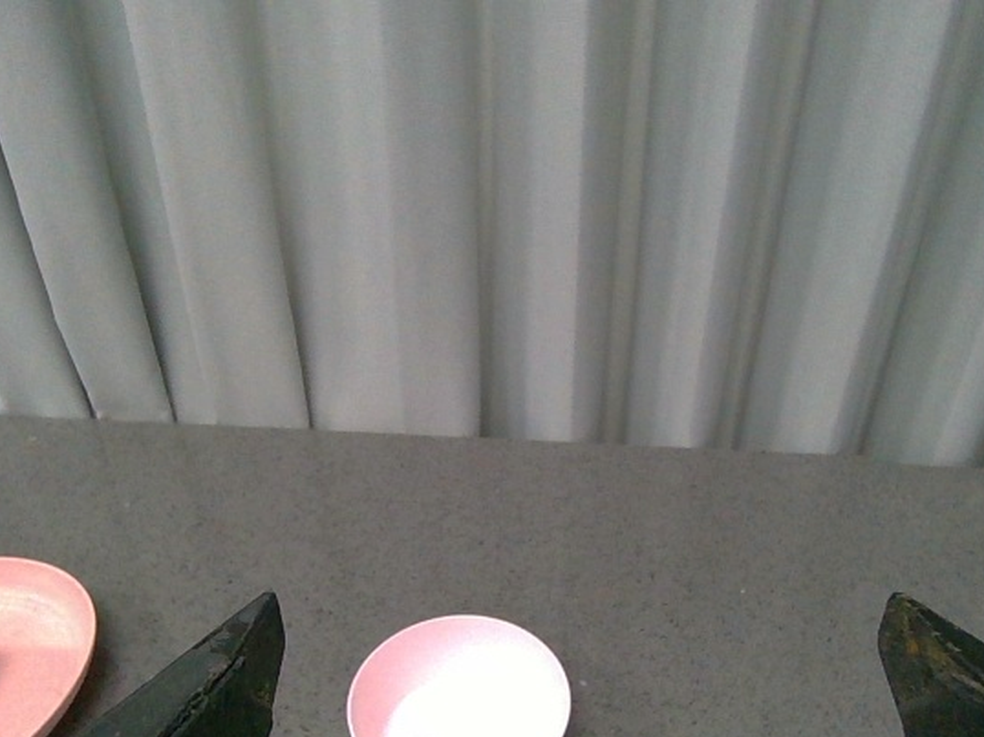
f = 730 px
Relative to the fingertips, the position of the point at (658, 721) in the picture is lower.
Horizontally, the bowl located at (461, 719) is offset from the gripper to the left.
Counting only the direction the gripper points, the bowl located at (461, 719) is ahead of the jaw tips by 22 centimeters.
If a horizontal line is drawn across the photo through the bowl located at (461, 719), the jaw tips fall above it.
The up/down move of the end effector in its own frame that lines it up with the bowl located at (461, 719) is 29 centimeters down.
